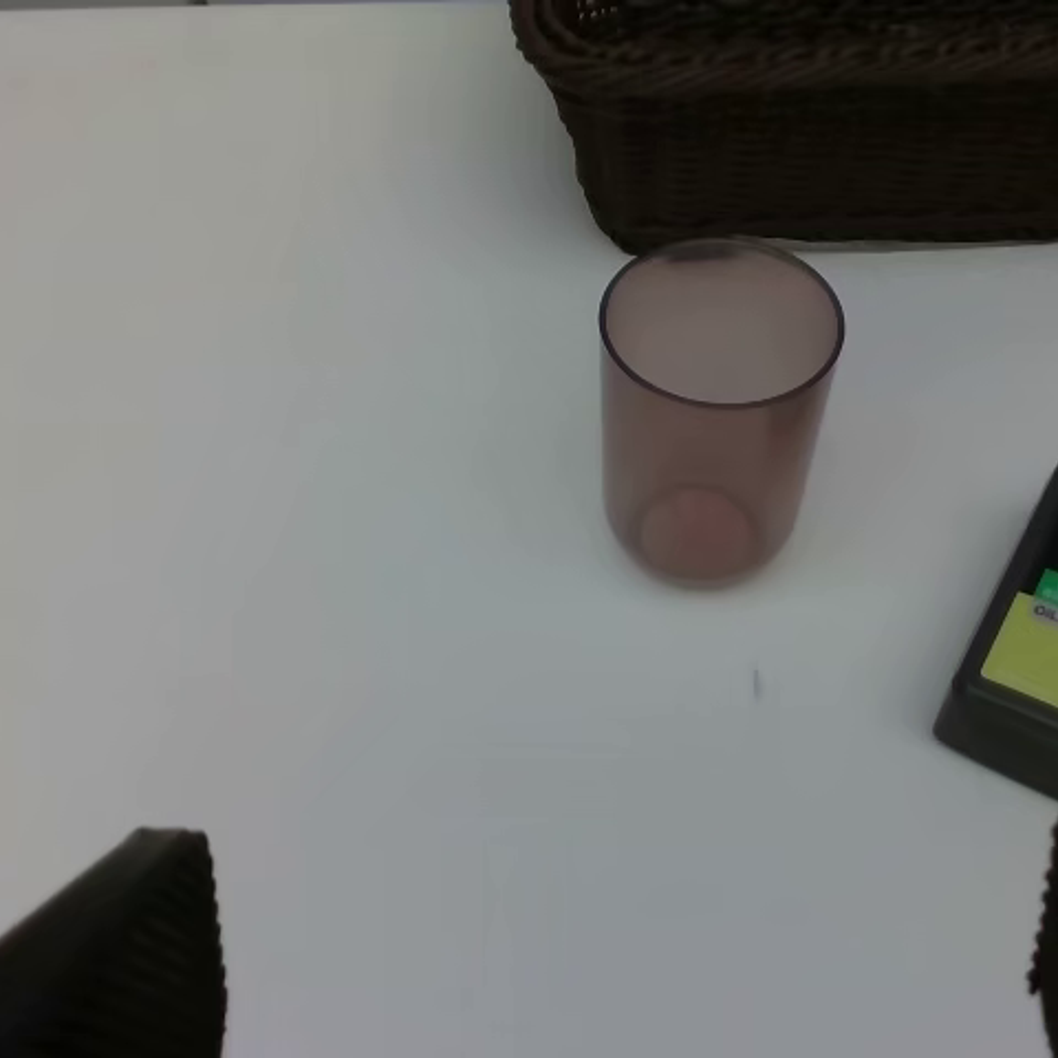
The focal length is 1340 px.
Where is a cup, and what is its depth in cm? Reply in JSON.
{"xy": [719, 415], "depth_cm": 36.7}
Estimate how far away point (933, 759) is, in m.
0.411
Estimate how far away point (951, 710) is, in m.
0.400
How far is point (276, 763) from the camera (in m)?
0.412
